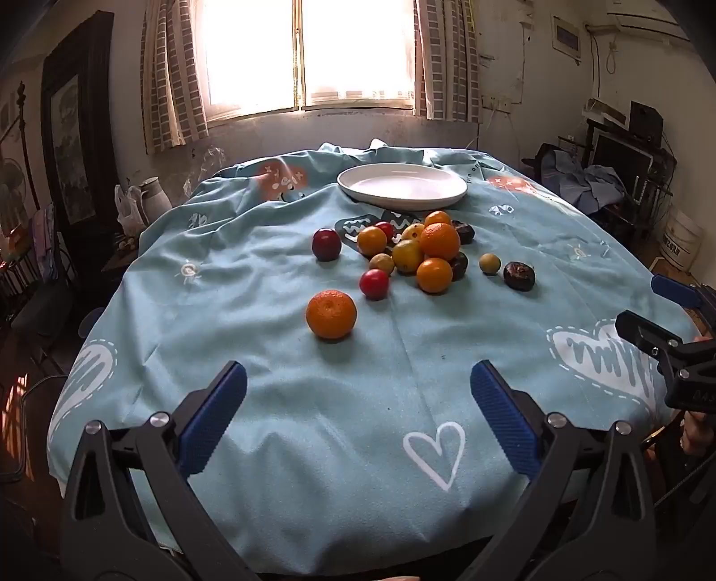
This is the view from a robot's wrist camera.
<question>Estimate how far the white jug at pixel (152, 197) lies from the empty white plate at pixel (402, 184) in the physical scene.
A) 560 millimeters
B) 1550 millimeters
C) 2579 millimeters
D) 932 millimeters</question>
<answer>D</answer>
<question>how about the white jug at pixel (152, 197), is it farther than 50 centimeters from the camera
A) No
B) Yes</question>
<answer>B</answer>
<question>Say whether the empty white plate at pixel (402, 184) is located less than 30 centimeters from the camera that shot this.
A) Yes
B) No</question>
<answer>B</answer>
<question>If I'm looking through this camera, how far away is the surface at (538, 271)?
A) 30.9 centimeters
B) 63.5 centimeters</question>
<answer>A</answer>
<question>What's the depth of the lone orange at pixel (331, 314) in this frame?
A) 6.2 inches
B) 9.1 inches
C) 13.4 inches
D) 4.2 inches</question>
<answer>B</answer>
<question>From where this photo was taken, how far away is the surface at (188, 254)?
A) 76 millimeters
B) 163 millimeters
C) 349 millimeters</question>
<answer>C</answer>
